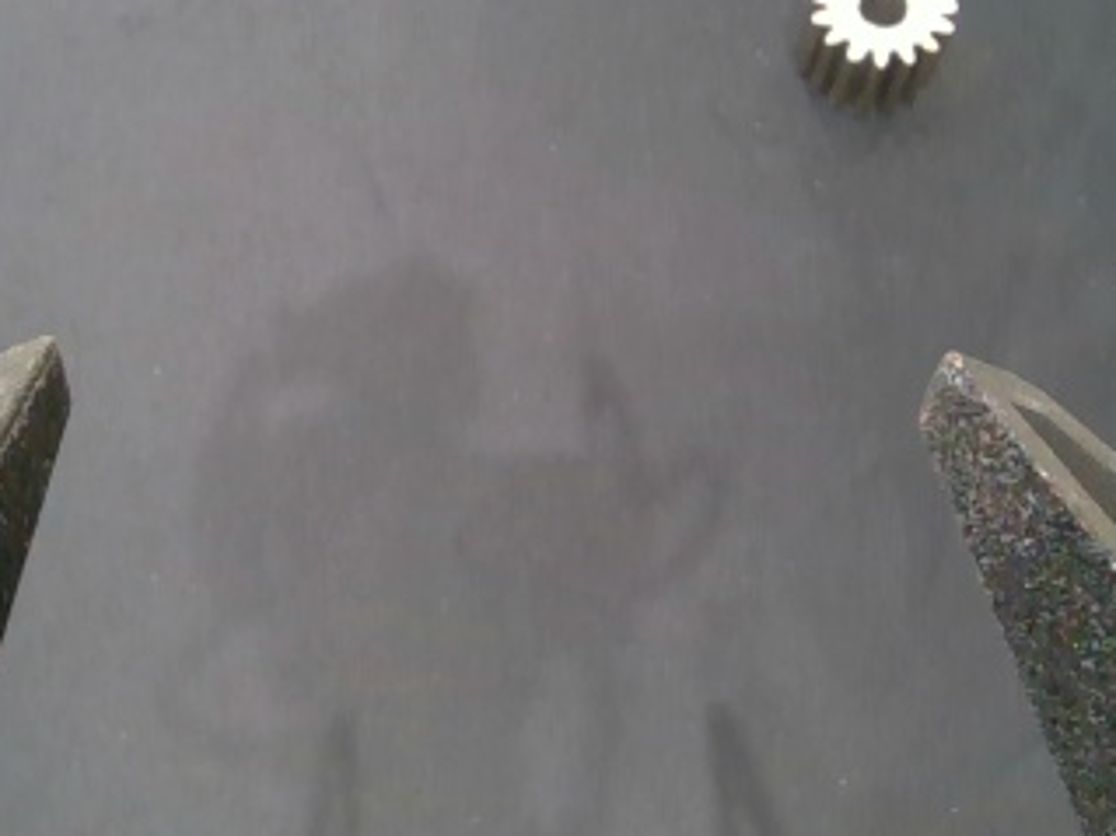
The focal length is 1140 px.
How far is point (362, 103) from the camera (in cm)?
38.0
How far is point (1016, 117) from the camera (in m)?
0.352
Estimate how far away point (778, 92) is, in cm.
36.4
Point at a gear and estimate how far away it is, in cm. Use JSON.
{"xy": [879, 19], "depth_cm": 35.0}
